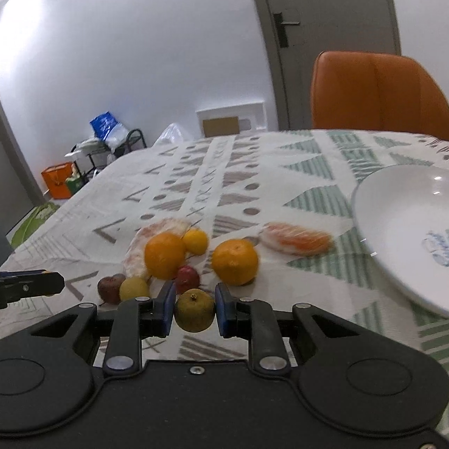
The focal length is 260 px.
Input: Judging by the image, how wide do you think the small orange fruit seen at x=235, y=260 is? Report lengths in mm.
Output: 38 millimetres.
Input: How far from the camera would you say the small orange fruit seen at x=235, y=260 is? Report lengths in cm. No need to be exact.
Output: 20 centimetres.
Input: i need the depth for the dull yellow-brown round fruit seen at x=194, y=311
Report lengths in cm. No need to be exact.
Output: 11 centimetres.
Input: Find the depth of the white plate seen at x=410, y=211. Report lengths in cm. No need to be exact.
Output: 21 centimetres.
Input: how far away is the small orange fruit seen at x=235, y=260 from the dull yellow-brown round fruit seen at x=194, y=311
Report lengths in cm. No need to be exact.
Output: 9 centimetres.
